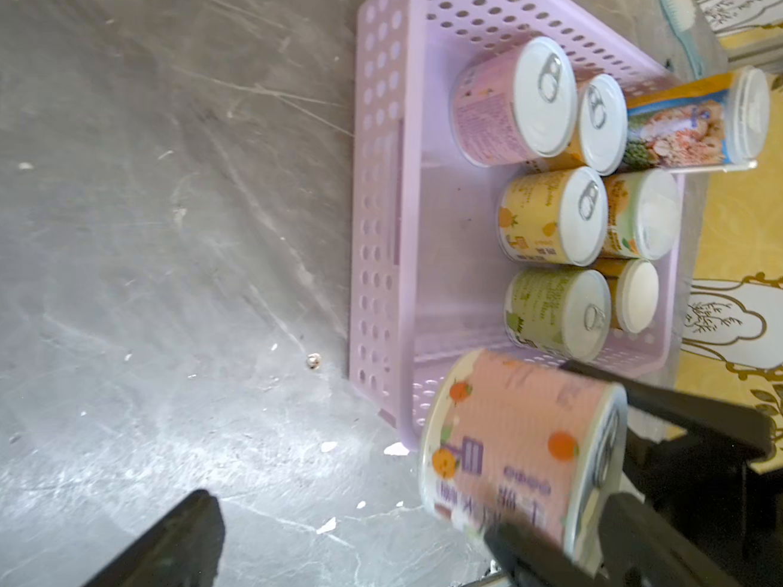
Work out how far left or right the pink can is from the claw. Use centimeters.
right 4.1 cm

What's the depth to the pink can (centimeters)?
14.4 cm

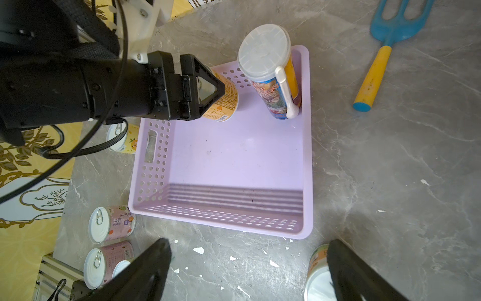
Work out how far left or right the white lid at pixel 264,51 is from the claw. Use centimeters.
right 2.3 cm

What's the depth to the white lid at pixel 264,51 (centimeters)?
20.6 cm

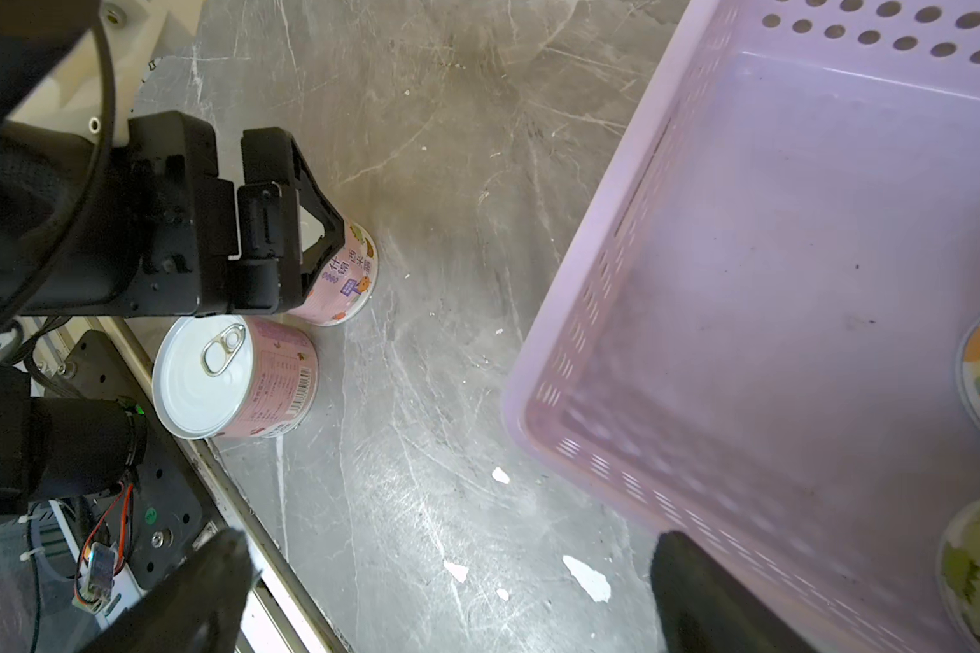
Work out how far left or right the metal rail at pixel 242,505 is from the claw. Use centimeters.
left 13.7 cm

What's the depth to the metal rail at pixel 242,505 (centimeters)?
29.3 cm

